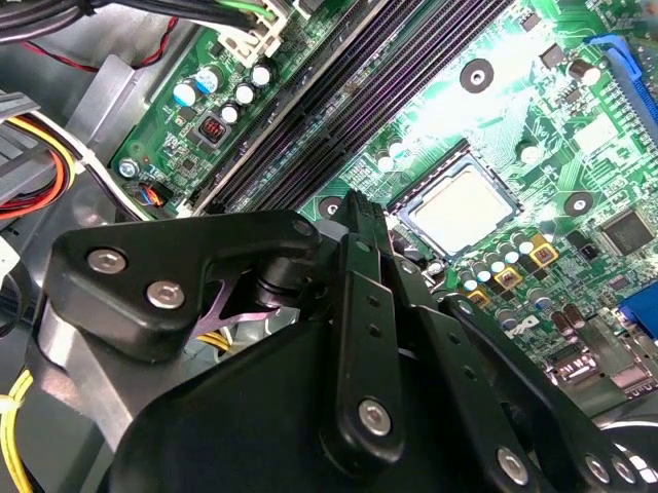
Estimate depth: pixel (242, 328). (in inches) Number only. 8.2
Estimate depth: pixel (609, 105). (in inches) Number only. 6.0
Estimate depth: pixel (382, 174). (in inches) Number only. 6.7
Estimate depth: pixel (253, 127). (in inches) Number only. 5.8
Estimate depth: pixel (40, 393). (in inches) Number only. 7.5
Estimate depth: pixel (77, 192). (in inches) Number only. 7.3
Give me the range from the camera to pixel (63, 266). (in inches) Number only. 2.6
